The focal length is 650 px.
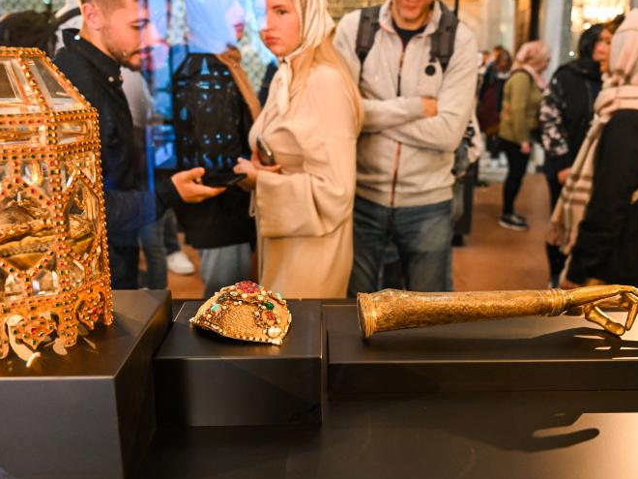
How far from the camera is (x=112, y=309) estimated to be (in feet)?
4.04

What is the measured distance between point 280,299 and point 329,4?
1377 mm

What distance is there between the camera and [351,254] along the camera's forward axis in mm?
2326

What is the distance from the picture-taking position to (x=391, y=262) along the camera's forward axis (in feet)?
8.57

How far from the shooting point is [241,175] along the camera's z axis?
227 cm

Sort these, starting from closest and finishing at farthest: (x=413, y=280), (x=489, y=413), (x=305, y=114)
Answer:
(x=489, y=413), (x=305, y=114), (x=413, y=280)

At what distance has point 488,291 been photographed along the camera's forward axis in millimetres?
1398

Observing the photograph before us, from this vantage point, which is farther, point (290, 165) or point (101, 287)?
point (290, 165)

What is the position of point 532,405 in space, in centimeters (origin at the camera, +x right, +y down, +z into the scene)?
(43, 33, 128)

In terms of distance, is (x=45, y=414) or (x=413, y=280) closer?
(x=45, y=414)

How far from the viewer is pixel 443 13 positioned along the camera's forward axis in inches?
90.6

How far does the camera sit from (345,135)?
6.98ft

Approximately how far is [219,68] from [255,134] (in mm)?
257

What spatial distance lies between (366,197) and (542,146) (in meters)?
0.96

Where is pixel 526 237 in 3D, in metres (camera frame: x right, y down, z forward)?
(0.95, -0.01, 2.93)

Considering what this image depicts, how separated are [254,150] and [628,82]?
4.82ft

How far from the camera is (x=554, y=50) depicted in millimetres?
2700

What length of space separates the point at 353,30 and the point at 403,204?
0.65m

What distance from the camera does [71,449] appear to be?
1.02 metres

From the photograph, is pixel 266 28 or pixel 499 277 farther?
pixel 499 277

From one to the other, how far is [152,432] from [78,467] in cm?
18

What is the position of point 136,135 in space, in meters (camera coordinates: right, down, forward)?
(-0.61, -0.35, 2.22)

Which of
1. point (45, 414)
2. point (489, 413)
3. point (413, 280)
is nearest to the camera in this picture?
point (45, 414)
